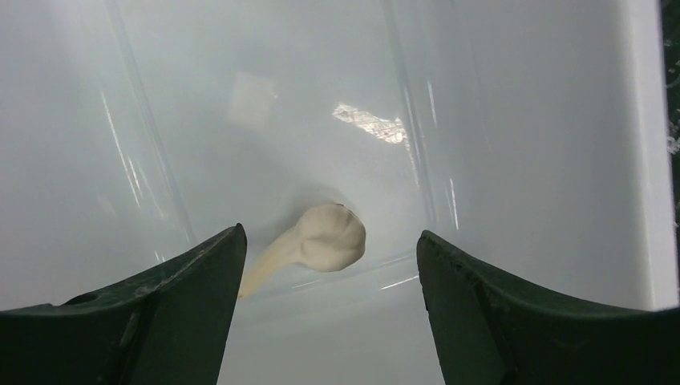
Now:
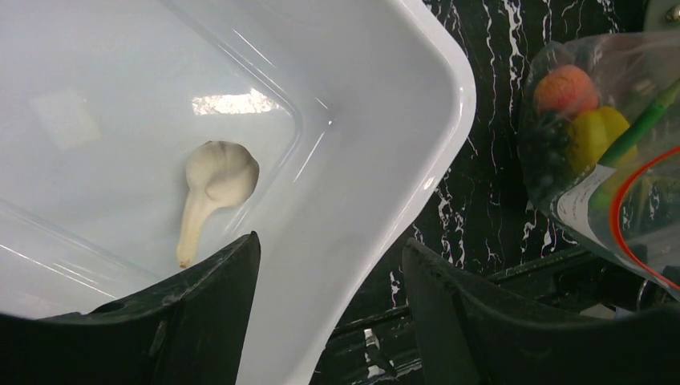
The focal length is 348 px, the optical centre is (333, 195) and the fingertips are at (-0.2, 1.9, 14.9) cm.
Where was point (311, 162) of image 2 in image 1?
[408, 285]
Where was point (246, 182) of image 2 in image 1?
[342, 260]
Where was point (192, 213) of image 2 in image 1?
[279, 252]
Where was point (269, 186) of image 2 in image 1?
[356, 274]
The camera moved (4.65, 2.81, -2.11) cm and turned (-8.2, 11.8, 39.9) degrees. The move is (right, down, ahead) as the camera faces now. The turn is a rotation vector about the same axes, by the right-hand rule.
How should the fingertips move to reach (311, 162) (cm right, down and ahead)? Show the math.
Same point in image 1: (408, 285)
Lens distortion: small
Corrected for the turn = (408, 285) rotated by (8.2, -11.8, -39.9) degrees = (362, 193)
Disparity in x = 362 - 311 = 51 px
Pixels from centre = 362 - 333 = 29 px
Depth = (focal length * move right - pixels from centre * move ahead) / disparity = (348 * 4.65 - 29 * (-2.11)) / 51 = (1618.2 - (-61.19)) / 51 = 1679.39 / 51 = 32.9 cm
Right of the camera = (x - centre x) * depth / focal length = (311 - 333) * 32.9 / 348 = -2.1 cm
Down from the camera = (y - centre y) * depth / focal length = (162 - 195) * 32.9 / 348 = -3.1 cm
Offset = (right, down, depth) - fingertips = (-2.1, -3.1, 32.9) - (-0.2, 1.9, 14.9) = (-1.9, -5.0, 18.0) cm
Between the fingers? no
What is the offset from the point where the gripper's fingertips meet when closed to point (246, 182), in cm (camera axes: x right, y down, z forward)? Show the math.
Same point in image 1: (342, 260)
Lens distortion: small
Corrected for the turn = (342, 260) rotated by (8.2, -11.8, -39.9) degrees = (299, 217)
Disparity in x = 299 - 246 = 53 px
Pixels from centre = 299 - 333 = -34 px
Depth = (focal length * move right - pixels from centre * move ahead) / disparity = (348 * 4.65 - (-34) * (-2.11)) / 53 = (1618.2 - 71.74) / 53 = 1546.46 / 53 = 29.2 cm
Right of the camera = (x - centre x) * depth / focal length = (246 - 333) * 29.2 / 348 = -7.3 cm
Down from the camera = (y - centre y) * depth / focal length = (182 - 195) * 29.2 / 348 = -1.1 cm
Offset = (right, down, depth) - fingertips = (-7.3, -1.1, 29.2) - (-0.2, 1.9, 14.9) = (-7.1, -3.0, 14.3) cm
Between the fingers? no
